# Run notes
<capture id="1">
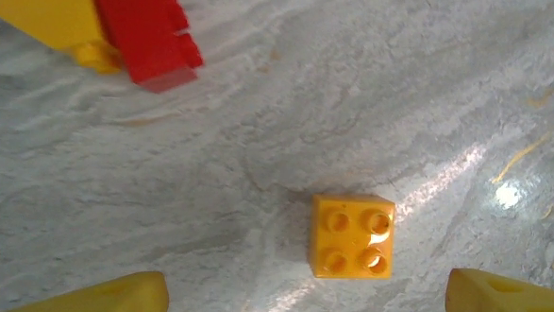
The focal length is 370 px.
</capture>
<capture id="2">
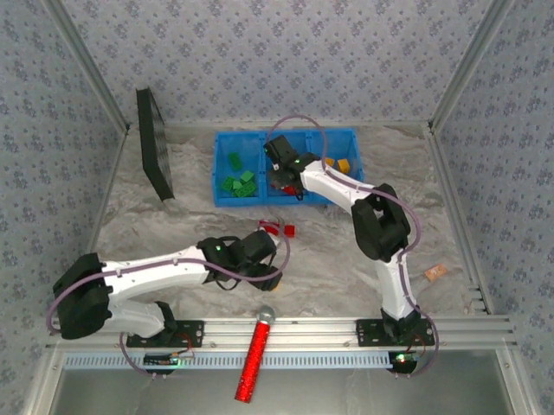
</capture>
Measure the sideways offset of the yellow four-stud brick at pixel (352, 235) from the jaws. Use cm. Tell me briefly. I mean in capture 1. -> It comes to 1.9 centimetres right.
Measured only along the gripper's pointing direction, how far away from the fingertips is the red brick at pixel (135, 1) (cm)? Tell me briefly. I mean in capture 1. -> 6.4 centimetres in the pointing direction.
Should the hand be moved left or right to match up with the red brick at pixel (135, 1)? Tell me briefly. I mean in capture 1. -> Hmm, left.
